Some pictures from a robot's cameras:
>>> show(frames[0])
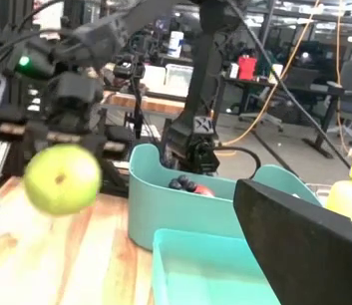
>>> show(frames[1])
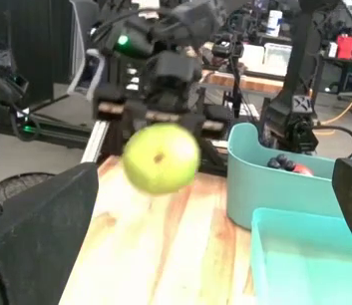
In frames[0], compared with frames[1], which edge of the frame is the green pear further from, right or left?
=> Right.
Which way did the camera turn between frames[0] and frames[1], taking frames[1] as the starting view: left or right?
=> Right.
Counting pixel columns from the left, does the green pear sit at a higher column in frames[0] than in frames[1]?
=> No.
